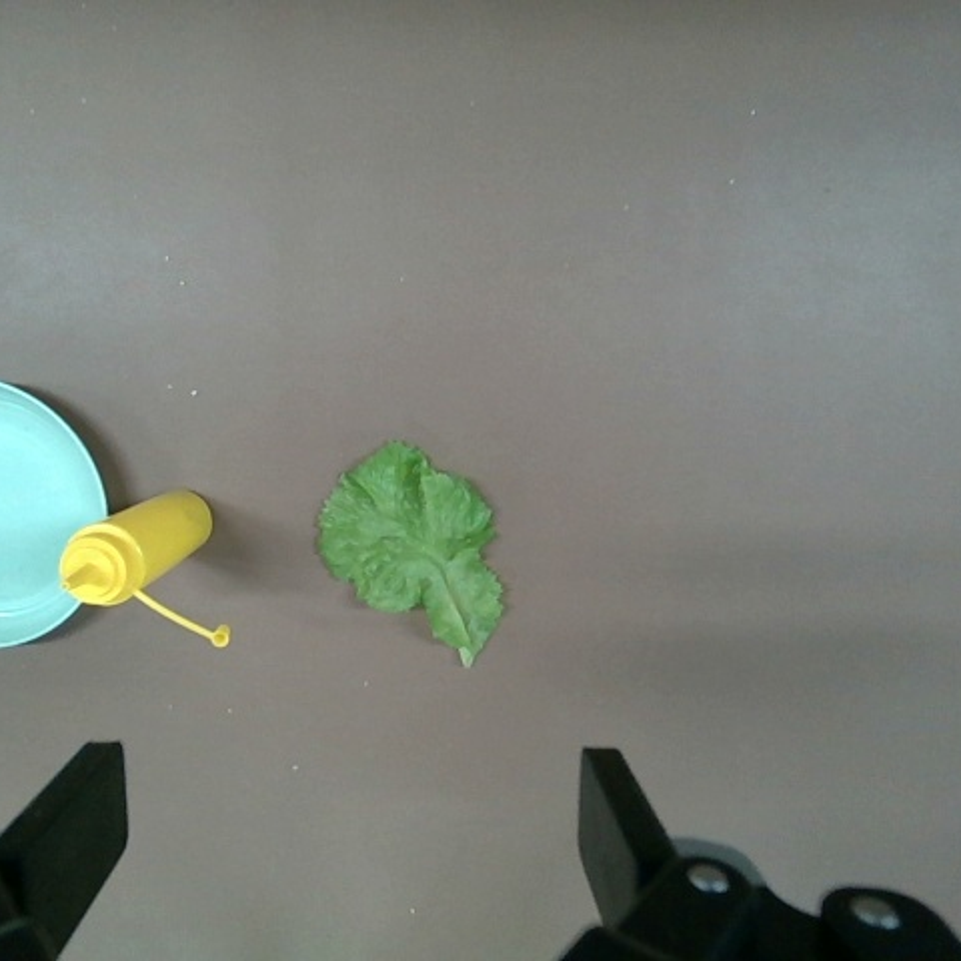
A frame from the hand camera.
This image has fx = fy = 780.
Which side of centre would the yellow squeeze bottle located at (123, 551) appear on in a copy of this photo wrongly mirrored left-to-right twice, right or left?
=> Left.
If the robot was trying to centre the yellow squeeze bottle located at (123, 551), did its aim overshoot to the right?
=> Yes.
